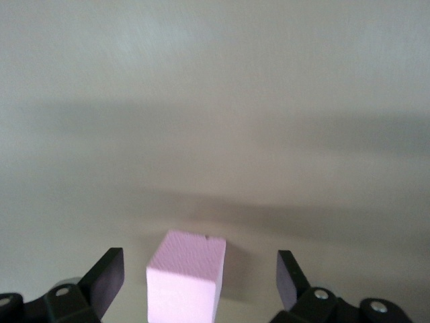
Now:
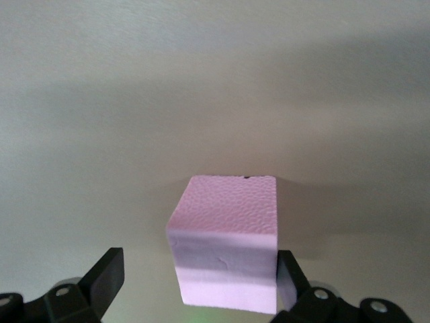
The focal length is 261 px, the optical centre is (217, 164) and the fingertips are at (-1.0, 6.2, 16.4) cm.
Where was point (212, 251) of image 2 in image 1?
[174, 288]
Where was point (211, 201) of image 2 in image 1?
[179, 252]
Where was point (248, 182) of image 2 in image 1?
[207, 240]
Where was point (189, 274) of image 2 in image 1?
[156, 303]
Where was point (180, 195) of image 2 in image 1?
[158, 243]
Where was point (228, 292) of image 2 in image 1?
[180, 318]
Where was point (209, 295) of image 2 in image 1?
[168, 318]
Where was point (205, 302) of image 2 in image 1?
out of view
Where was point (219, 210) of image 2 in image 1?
[183, 260]
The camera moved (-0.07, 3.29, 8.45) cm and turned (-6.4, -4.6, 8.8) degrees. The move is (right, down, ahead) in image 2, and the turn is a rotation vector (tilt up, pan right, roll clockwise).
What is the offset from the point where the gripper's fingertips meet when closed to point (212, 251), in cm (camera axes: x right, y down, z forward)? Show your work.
Same point in image 1: (174, 288)
Lens distortion: small
With the camera's turn undone = (174, 288) rotated by (6.4, 4.6, -8.8) degrees = (213, 257)
Parallax in y = 257 - 251 = 6 px, too small to triangulate
Depth by eye ~ 14.0 cm
Right of the camera = (x - centre x) * depth / focal length = (212 - 217) * 14.0 / 261 = -0.3 cm
Down from the camera = (y - centre y) * depth / focal length = (251 - 164) * 14.0 / 261 = 4.7 cm
Offset = (right, down, depth) - fingertips = (-0.3, 4.7, 14.0) - (-1.0, 6.2, 16.4) = (0.7, -1.5, -2.4) cm
Between the fingers? maybe
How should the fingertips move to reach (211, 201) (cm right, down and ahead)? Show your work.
Same point in image 1: (179, 252)
Lens distortion: small
With the camera's turn undone = (179, 252) rotated by (6.4, 4.6, -8.8) degrees = (212, 223)
Parallax in y = 223 - 201 = 22 px
Pixels from centre = 223 - 164 = 59 px
Depth = (focal length * move down - pixels from centre * move ahead) / parallax = (261 * 3.29 - 59 * 8.45) / 22 = (858.69 - 498.55) / 22 = 360.14 / 22 = 16.4 cm
Right of the camera = (x - centre x) * depth / focal length = (211 - 217) * 16.4 / 261 = -0.4 cm
Down from the camera = (y - centre y) * depth / focal length = (201 - 164) * 16.4 / 261 = 2.3 cm
Offset = (right, down, depth) - fingertips = (-0.4, 2.3, 16.4) - (-1.0, 6.2, 16.4) = (0.6, -3.9, 0.0) cm
Between the fingers? no
